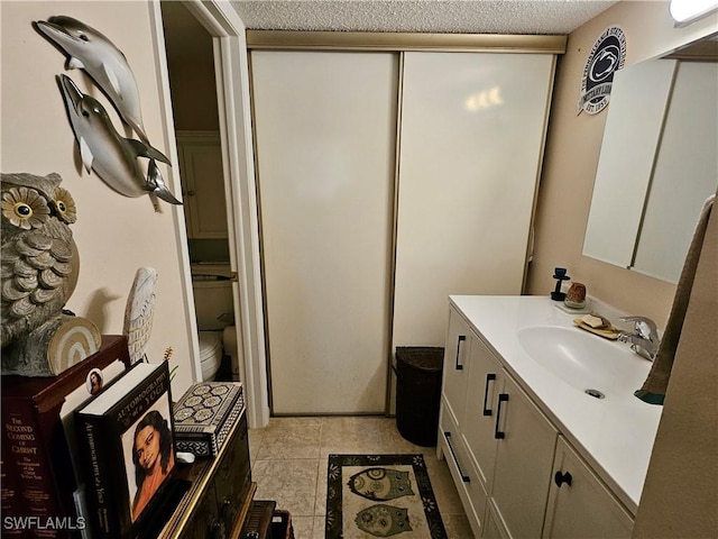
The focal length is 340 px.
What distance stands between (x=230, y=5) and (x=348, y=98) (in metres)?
0.63

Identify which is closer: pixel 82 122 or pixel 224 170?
pixel 82 122

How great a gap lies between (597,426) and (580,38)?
5.63 ft

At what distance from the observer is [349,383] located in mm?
2139

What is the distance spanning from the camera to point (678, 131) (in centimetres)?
110

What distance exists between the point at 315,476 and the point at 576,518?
1315 millimetres

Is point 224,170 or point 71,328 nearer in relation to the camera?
point 71,328

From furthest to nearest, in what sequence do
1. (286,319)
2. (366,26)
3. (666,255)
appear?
(286,319)
(366,26)
(666,255)

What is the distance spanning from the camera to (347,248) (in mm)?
1927

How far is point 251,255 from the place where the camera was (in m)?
1.82

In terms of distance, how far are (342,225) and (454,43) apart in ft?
3.47

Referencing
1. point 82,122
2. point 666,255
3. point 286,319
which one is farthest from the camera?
point 286,319

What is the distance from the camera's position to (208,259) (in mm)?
2637

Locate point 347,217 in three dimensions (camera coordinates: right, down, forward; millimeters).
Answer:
(-66, -292, 1887)

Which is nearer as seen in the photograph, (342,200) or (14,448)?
(14,448)

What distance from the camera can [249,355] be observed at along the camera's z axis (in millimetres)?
1949

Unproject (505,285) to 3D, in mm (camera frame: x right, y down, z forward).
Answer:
(862, 96, 1984)

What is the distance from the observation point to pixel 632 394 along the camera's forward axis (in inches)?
38.5

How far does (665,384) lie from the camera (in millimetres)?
633

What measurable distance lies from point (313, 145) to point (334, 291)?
2.67 ft

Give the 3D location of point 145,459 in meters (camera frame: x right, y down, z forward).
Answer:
(-0.35, 0.31, 0.56)

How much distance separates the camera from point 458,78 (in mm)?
1708

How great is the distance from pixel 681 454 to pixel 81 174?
104 cm
